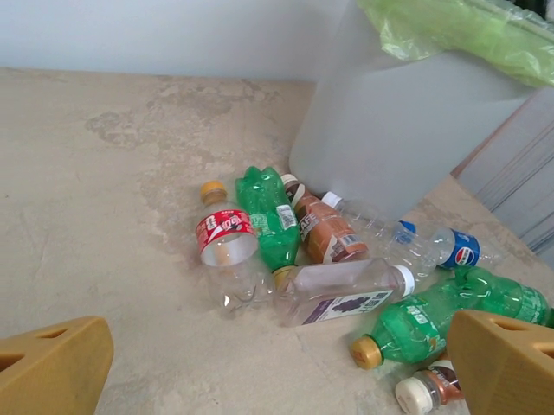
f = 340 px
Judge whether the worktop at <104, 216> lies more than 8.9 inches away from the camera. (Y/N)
Y.
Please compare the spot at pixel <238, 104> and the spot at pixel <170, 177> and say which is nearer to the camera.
The spot at pixel <170, 177>.
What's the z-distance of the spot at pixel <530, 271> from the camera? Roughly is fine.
22 inches.
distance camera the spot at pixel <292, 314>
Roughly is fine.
13 inches.
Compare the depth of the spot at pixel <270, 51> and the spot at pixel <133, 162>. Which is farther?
The spot at pixel <270, 51>.
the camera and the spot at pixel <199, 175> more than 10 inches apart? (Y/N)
Y.
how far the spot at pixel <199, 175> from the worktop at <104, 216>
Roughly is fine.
5 inches.
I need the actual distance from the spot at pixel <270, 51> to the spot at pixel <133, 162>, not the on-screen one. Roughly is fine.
16 inches.
